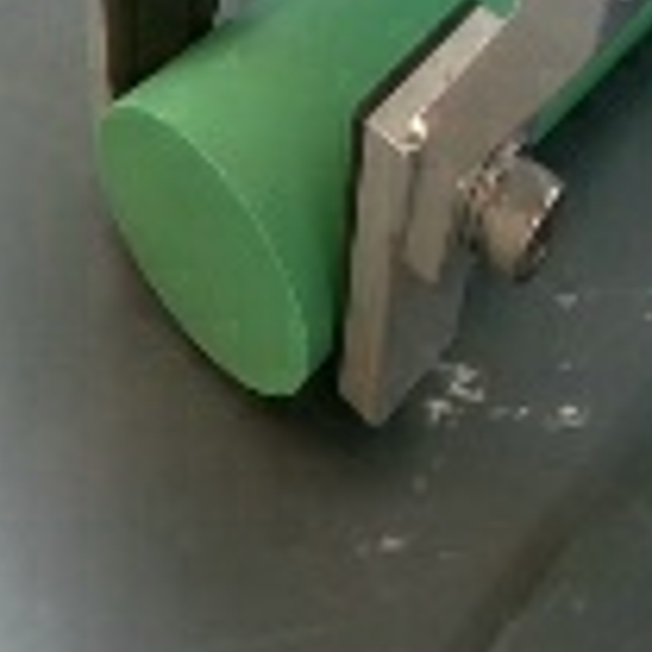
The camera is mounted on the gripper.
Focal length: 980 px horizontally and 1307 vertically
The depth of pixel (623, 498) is 13.2 cm.
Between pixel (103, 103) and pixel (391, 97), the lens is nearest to pixel (391, 97).
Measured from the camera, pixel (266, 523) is 13.8 cm away.
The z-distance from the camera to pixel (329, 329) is 12.9 cm.
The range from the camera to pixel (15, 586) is 12.7 cm.
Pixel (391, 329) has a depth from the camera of 12.7 cm.
